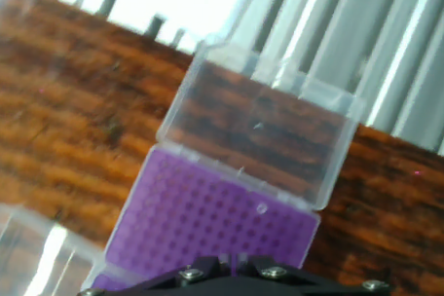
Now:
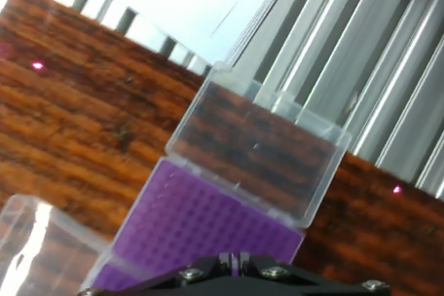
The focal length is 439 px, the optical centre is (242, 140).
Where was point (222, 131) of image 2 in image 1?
[220, 114]
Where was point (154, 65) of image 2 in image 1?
[141, 48]
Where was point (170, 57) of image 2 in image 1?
[158, 38]
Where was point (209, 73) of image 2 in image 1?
[201, 49]
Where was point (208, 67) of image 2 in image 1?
[199, 43]
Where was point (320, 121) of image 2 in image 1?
[328, 90]
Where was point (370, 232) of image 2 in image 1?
[393, 210]
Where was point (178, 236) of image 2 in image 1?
[180, 230]
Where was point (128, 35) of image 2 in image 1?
[110, 18]
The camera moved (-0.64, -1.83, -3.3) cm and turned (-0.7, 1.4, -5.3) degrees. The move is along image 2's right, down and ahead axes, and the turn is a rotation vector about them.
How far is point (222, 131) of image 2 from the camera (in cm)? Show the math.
Same point in image 1: (220, 114)
Lens distortion: small
Without the rotation = (220, 114) rotated by (0.7, -1.4, 5.3) degrees = (212, 106)
Disparity in y = 106 − 131 = -25 px
Pixels from centre = 106 − 140 = -34 px
Depth = (focal length × move down − pixels from centre × move ahead) ÷ disparity = (439 × (-1.83) − (-34) × (-3.3)) ÷ (-25) = (-803.37 − 112.2) ÷ (-25) = -915.57 ÷ (-25) = 36.6 cm
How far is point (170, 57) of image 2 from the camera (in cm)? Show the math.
Same point in image 1: (158, 38)
Lens distortion: small
Without the rotation = (158, 38) rotated by (0.7, -1.4, 5.3) degrees = (157, 24)
Disparity in y = 24 − 57 = -33 px
Pixels from centre = 24 − 140 = -116 px
Depth = (focal length × move down − pixels from centre × move ahead) ÷ disparity = (439 × (-1.83) − (-116) × (-3.3)) ÷ (-33) = (-803.37 − 382.8) ÷ (-33) = -1186.17 ÷ (-33) = 35.9 cm
